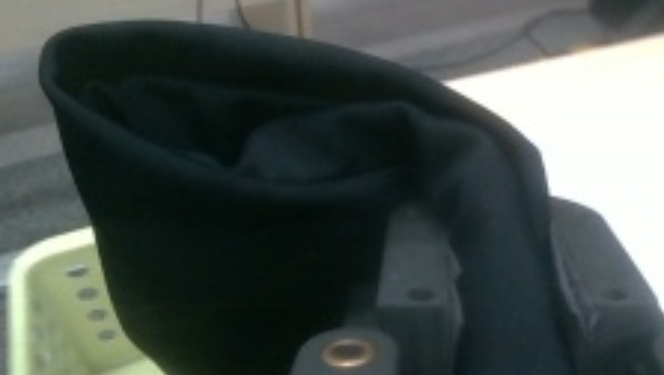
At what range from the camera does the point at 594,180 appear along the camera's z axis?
44.8cm

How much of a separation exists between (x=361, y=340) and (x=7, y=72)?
6.165 ft

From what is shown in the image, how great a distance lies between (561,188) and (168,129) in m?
0.365

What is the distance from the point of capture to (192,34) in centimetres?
13.4

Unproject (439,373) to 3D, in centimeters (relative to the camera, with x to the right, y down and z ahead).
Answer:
(1.3, 2.3, 7.6)

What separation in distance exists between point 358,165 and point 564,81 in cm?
50.9

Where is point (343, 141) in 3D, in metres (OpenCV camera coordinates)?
(0.003, -0.009, 0.123)

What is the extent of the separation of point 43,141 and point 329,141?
5.129 ft

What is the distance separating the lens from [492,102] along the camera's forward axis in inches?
21.80

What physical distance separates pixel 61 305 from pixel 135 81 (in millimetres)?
218

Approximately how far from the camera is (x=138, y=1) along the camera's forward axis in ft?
4.634

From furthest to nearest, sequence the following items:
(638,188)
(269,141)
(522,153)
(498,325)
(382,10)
(382,10) → (638,188) → (269,141) → (522,153) → (498,325)

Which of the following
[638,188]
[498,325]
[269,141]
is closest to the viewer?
[498,325]

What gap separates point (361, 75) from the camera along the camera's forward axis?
0.410 feet

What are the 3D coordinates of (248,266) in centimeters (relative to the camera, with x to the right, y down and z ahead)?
(-1.6, 1.5, 12.8)

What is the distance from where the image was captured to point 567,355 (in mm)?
80

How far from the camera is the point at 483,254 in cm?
9.2

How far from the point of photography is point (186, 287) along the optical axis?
136 mm

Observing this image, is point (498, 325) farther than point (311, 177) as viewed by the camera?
No

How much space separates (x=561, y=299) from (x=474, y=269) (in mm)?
13

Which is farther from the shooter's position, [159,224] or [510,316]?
[159,224]

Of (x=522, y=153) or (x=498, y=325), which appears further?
(x=522, y=153)

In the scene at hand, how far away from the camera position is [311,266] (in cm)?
12.5
